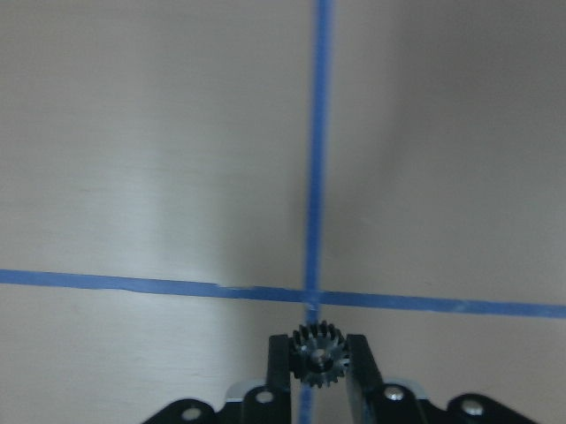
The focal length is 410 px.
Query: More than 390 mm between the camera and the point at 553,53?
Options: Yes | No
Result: No
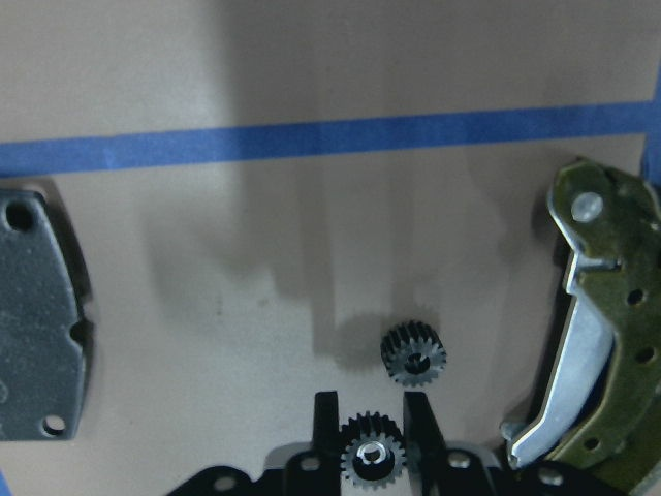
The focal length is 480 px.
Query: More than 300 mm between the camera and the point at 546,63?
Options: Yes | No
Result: No
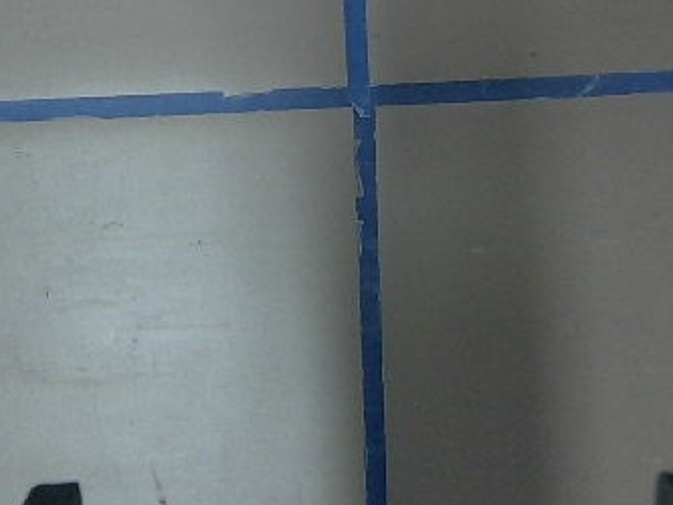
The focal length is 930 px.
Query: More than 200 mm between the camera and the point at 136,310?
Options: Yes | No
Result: Yes
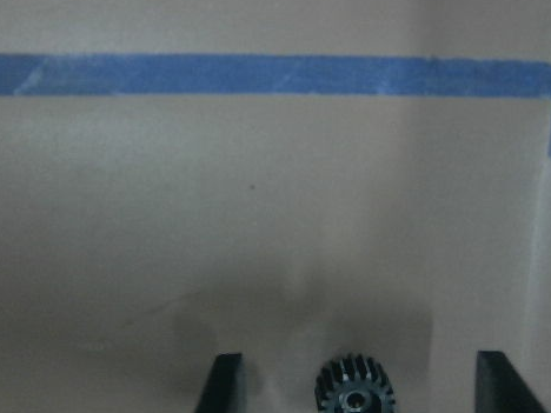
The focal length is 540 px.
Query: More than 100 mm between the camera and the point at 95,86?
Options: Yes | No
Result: Yes
